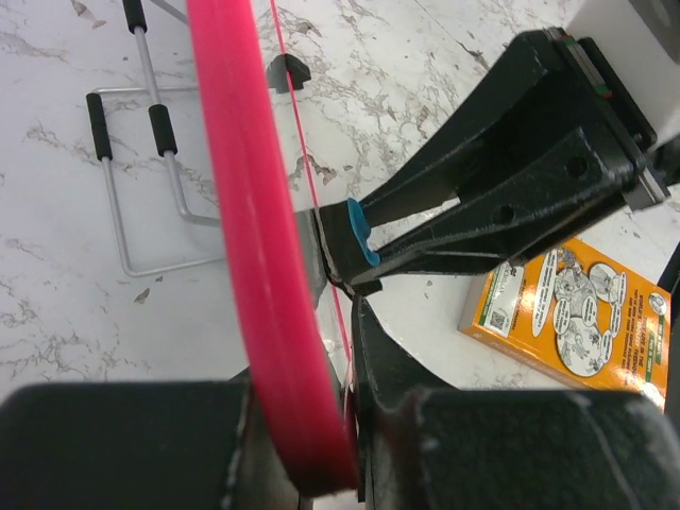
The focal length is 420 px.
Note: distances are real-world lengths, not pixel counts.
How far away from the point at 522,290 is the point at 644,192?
0.732ft

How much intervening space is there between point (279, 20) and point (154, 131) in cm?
17.3

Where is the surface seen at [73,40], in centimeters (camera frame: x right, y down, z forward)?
(-22.0, -17.4, 33.3)

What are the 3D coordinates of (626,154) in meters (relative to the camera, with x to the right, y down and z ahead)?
(0.096, -0.035, 0.142)

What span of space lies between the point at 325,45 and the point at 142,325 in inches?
12.08

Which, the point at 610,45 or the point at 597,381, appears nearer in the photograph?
the point at 610,45

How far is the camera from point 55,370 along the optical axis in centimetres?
26.3

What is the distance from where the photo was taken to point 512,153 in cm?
18.7

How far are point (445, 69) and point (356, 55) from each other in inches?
3.98

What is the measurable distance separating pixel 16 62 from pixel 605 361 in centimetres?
53.5

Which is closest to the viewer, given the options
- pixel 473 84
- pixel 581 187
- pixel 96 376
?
pixel 581 187

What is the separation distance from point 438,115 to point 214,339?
0.303m

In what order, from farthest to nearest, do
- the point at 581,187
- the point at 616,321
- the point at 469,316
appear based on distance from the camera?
the point at 616,321
the point at 469,316
the point at 581,187

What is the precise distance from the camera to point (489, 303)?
34.3 centimetres

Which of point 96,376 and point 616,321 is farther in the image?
point 616,321

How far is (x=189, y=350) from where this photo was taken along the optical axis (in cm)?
28.9

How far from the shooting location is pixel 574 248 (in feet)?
1.274

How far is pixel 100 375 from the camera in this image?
26.9cm

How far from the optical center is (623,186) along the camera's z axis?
0.487 ft

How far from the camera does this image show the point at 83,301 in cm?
27.9

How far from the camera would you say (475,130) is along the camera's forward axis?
6.91 inches

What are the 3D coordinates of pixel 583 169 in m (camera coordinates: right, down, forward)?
(0.083, -0.030, 0.144)

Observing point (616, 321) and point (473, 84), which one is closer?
point (616, 321)
